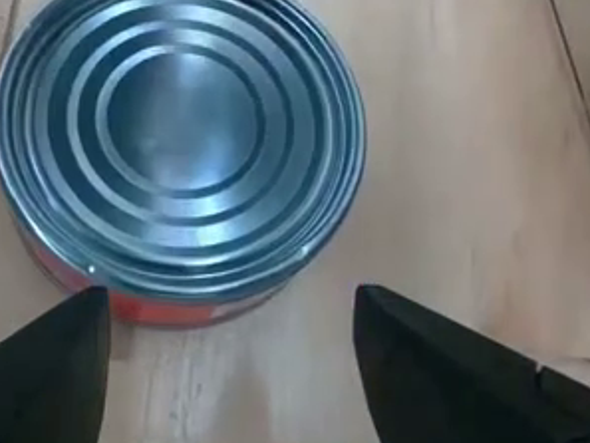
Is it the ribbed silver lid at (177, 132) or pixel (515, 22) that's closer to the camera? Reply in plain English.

Of the two, the ribbed silver lid at (177, 132) and pixel (515, 22), the one nearest the camera is the ribbed silver lid at (177, 132).

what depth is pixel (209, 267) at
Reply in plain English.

From the lens, pixel (209, 267) is about 4.9 inches away.

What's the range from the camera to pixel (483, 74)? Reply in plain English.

The distance between the lens and pixel (483, 74) is 8.1 inches.

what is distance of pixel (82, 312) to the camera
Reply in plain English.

From the viewpoint of this photo, pixel (82, 312) is 3.5 inches away.

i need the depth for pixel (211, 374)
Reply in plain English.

From where the picture was taken, pixel (211, 374) is about 6.2 inches away.

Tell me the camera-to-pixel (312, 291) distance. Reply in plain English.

Measured from the camera, pixel (312, 291) is 6.7 inches away.

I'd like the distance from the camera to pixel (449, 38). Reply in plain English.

The distance between the lens and pixel (449, 38) is 8.2 inches.

